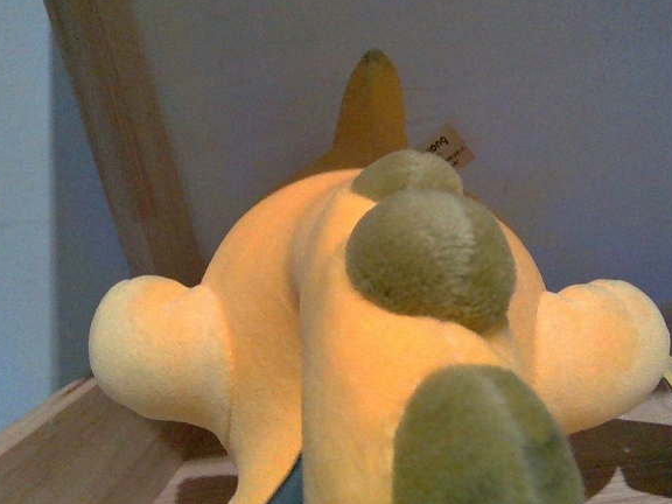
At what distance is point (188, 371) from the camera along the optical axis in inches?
4.75

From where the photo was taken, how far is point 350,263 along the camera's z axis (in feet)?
0.226

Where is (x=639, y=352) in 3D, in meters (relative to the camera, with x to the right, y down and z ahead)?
(0.089, 0.030, 0.132)

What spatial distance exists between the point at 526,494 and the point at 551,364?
0.308 ft

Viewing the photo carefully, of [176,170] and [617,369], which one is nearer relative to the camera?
[617,369]

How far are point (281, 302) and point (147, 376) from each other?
4.3 cm

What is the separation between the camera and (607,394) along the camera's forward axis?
12.9cm

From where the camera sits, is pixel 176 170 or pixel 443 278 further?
pixel 176 170

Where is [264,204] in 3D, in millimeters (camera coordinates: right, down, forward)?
(-21, -14, 135)

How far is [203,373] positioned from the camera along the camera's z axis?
0.120m

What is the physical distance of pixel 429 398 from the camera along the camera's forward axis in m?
0.052

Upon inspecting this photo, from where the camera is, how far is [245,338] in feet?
0.391

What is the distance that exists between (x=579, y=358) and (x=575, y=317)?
0.041 ft

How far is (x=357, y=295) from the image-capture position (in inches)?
2.61

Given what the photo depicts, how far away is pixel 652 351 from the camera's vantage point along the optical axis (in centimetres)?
13.4

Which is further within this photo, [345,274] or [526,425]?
[345,274]
